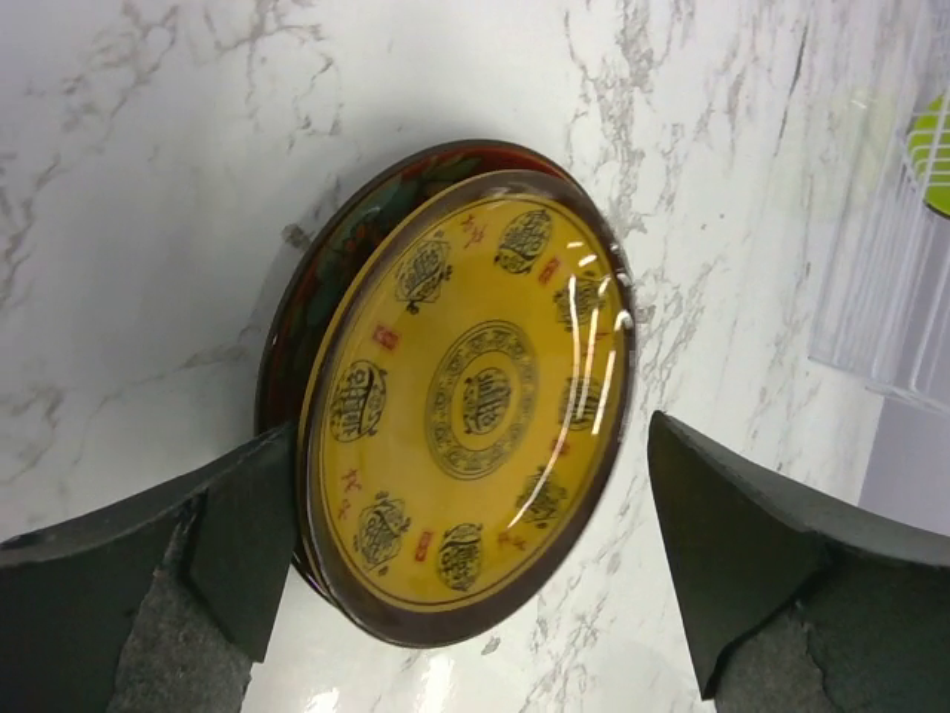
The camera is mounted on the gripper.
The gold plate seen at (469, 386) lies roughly 0.037 m from the fingertips.
